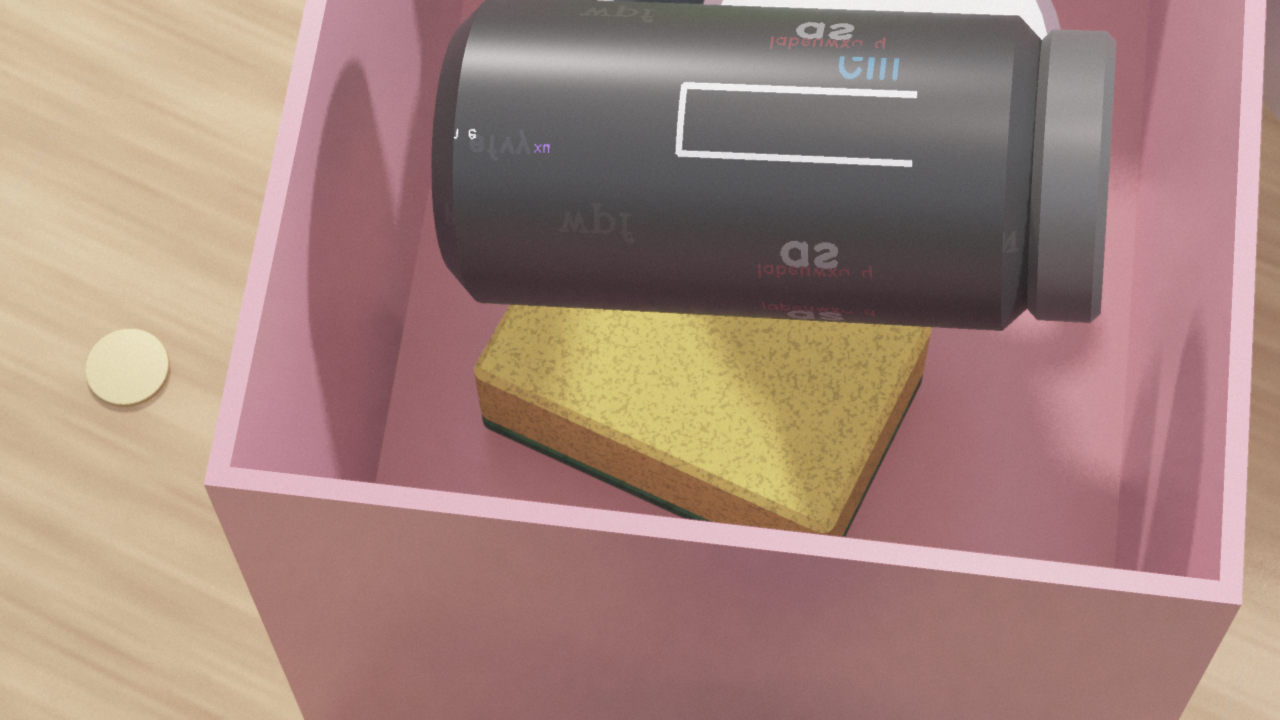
Can you tell me whether the jar near (774, 162) or the sponge near (707, 407) is closer to the camera? Use a full sentence.
Answer: Between the jar near (774, 162) and the sponge near (707, 407), the one closer to the camera is the jar.
The coin near (127, 367) is it farther from camera than the spot at (334, 549)? Yes or no?
Answer: Yes.
Report the depth value at the spot at (820, 610). Use a full sentence.
Answer: The spot at (820, 610) appears at a camera distance of 0.549 metres.
is the spot at (1127, 165) nearer to camera compared to the spot at (1142, 692)
Yes or no?
Answer: No.
